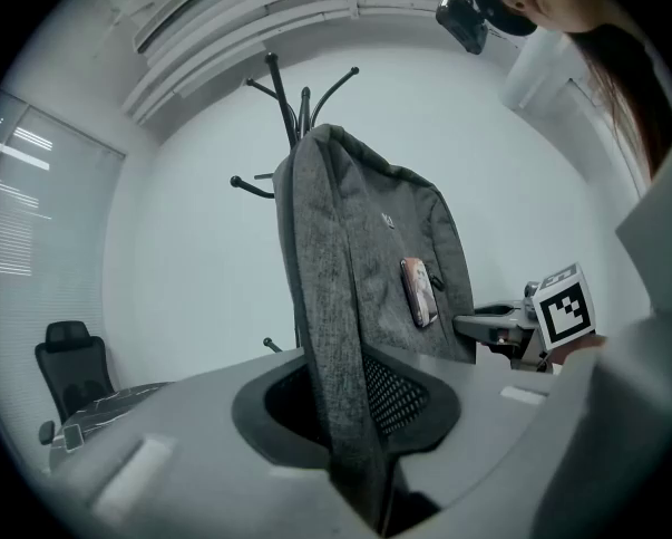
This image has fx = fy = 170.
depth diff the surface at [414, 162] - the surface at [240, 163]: -6.0 inches
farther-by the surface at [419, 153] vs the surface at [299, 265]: 16.5 inches
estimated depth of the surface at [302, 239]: 3.8 inches
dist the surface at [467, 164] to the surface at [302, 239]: 29.4 inches
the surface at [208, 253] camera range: 25.7 inches
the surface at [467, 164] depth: 18.6 inches
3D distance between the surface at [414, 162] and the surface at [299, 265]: 25.6 inches
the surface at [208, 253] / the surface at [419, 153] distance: 38.1 inches
